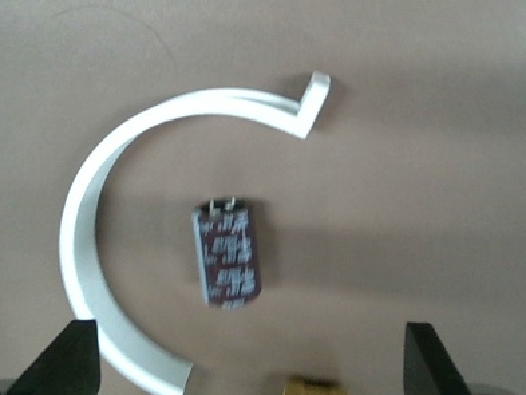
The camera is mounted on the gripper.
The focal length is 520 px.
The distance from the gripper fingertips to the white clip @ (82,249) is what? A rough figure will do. 0.13 m
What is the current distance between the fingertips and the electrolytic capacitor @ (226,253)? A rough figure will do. 0.08 m
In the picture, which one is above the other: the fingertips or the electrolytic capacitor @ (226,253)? the electrolytic capacitor @ (226,253)
